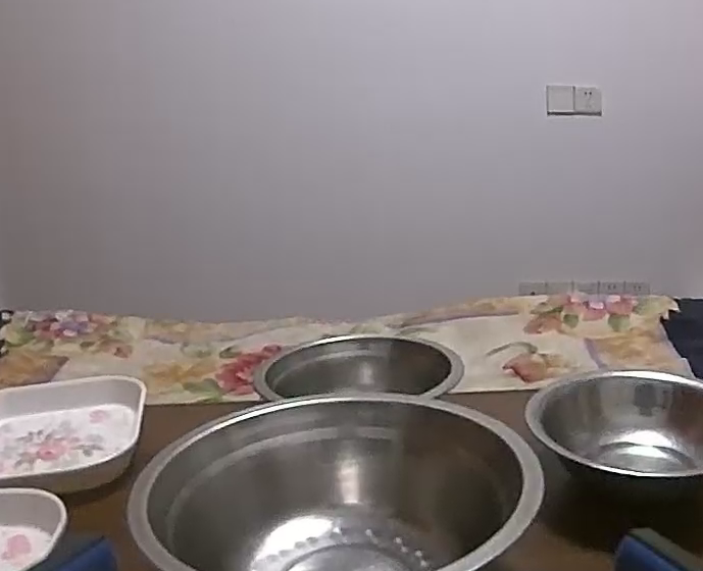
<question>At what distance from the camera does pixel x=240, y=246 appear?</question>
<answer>7.6 feet</answer>
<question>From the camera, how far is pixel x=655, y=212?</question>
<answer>7.2 feet</answer>
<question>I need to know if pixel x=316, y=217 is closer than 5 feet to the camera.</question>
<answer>no</answer>
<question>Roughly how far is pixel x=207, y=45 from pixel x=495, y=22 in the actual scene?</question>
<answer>2.8 feet</answer>
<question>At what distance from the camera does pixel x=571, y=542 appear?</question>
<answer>1.1 feet</answer>
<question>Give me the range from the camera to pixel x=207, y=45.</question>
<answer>7.1 feet</answer>
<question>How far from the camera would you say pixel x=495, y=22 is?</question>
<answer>6.9 feet</answer>
